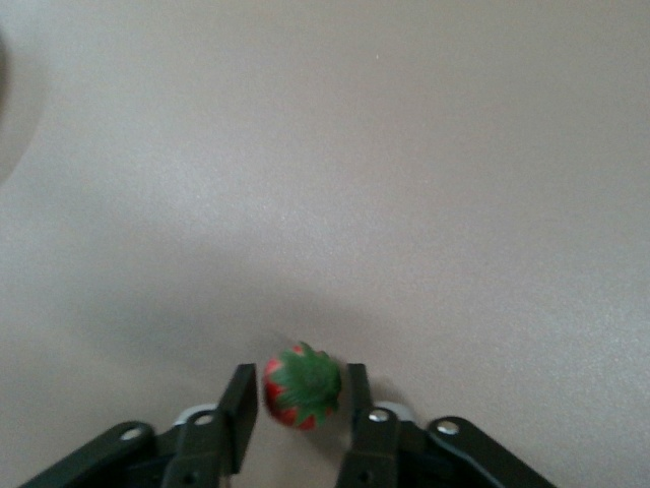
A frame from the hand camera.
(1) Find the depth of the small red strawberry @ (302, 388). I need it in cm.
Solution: 14.6 cm
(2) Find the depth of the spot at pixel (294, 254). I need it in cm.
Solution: 19.6 cm
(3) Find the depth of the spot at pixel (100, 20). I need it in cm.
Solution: 26.3 cm
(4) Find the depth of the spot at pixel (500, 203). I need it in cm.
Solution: 18.0 cm
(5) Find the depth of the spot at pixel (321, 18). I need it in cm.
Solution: 23.1 cm
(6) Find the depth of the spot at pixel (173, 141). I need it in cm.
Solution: 22.6 cm
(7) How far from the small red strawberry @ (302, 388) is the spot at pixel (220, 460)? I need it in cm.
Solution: 5.2 cm
